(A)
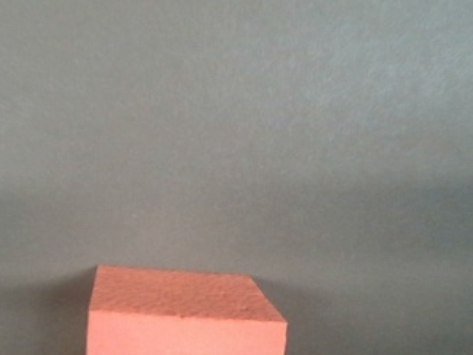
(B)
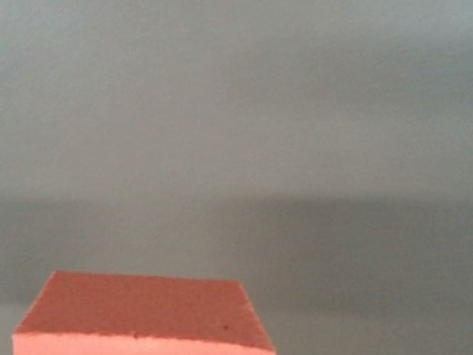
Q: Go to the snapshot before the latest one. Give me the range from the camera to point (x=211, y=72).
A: About 21.3 centimeters.
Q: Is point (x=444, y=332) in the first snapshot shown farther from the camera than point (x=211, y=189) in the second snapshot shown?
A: No.
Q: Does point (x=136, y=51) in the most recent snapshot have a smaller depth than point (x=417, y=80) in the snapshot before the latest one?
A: No.
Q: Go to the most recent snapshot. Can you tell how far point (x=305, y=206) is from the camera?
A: About 31.5 centimeters.
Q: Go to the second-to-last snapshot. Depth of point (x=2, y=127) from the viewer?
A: About 20.1 centimeters.
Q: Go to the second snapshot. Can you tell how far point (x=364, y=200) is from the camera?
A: About 31.6 centimeters.
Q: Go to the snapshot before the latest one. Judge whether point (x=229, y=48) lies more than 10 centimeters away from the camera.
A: Yes.
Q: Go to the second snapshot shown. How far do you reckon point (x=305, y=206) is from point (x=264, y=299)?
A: About 6.0 centimeters.
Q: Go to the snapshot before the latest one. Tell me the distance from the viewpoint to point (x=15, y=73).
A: About 20.1 centimeters.
